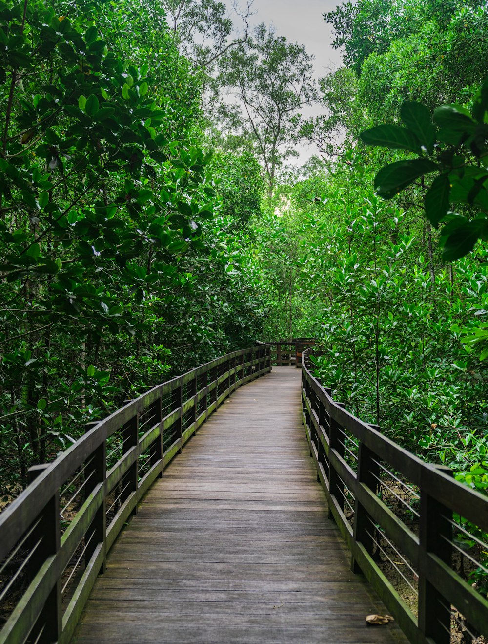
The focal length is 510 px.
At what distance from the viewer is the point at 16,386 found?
5402 mm

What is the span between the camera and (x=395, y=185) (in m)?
1.08

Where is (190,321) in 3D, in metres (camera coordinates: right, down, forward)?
(-1.02, 0.00, 9.75)

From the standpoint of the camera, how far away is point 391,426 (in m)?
6.38

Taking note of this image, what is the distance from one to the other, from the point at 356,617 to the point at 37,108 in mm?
4177

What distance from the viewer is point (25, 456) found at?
18.5ft

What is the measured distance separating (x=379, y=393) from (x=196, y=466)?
2.59 m

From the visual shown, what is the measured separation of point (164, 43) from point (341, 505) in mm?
11203

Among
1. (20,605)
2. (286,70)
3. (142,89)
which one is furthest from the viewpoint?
(286,70)

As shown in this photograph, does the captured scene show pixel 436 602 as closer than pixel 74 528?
Yes

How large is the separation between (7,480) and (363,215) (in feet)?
18.8

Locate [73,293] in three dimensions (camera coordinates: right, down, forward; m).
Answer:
(-1.14, -0.19, 3.40)

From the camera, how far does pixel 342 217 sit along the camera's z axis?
10.2 metres

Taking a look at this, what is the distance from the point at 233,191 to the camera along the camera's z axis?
64.2ft

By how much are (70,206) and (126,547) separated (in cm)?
264

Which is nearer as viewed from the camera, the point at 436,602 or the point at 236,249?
the point at 436,602

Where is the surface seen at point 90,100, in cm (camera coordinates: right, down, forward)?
(-101, -145, 336)

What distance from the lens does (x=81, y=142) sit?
12.0ft

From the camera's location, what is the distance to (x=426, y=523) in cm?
233

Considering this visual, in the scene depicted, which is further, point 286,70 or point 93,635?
point 286,70

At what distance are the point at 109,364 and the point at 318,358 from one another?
318cm

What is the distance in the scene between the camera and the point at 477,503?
1856mm

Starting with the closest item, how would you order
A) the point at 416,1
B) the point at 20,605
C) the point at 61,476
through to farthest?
the point at 20,605 → the point at 61,476 → the point at 416,1
